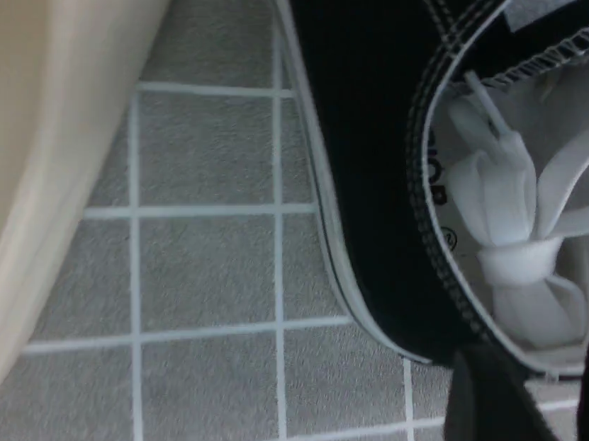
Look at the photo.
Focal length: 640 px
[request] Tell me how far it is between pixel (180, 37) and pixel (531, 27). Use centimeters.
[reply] 11 cm.
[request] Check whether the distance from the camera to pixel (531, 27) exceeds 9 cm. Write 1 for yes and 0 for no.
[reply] 1
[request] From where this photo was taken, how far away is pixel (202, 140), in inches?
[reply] 9 in.
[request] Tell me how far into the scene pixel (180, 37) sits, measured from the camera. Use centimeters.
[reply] 22 cm.
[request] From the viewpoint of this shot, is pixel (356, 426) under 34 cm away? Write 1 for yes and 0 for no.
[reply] 1
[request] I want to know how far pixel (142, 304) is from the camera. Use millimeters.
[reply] 209 mm.
